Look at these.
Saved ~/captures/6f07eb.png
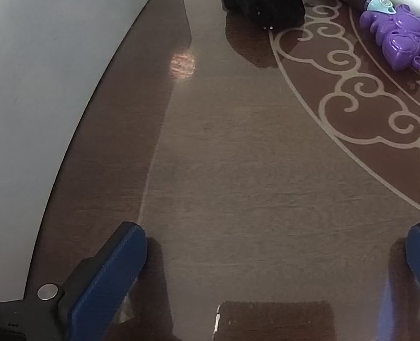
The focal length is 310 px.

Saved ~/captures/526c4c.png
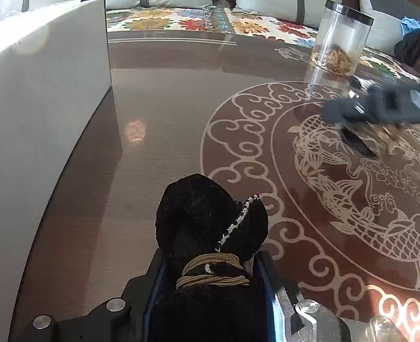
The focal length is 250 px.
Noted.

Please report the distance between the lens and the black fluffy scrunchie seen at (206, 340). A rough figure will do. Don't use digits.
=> Seven centimetres.
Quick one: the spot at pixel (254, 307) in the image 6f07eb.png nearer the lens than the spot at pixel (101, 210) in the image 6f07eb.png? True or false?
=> True.
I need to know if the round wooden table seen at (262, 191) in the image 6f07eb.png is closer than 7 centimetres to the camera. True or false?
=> False.
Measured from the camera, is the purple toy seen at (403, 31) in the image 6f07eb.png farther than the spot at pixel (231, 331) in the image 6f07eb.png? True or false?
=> True.
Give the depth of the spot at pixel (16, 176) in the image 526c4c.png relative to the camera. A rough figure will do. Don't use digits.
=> Ten centimetres.
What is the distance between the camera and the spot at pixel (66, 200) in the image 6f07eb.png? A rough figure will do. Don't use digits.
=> Fourteen centimetres.
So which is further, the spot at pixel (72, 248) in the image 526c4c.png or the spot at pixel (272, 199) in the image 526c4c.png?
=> The spot at pixel (272, 199) in the image 526c4c.png.
